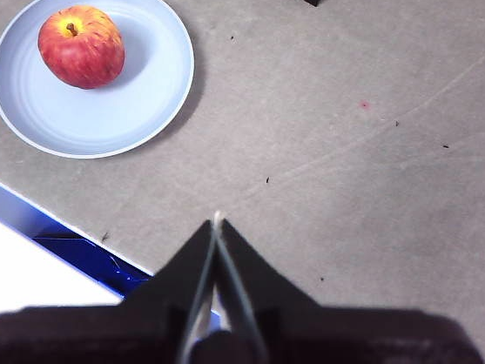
which is smaller irl, the apple or the blue plate @ (66, 120)
A: the apple
B: the blue plate
Answer:
A
In image coordinates, must the apple move up or down to reach the blue plate @ (66, 120)?
A: down
B: up
Answer:
A
For the blue plate @ (66, 120) to end up horizontally centred in the image, which way sideways does it need to move?
A: left
B: right
Answer:
B
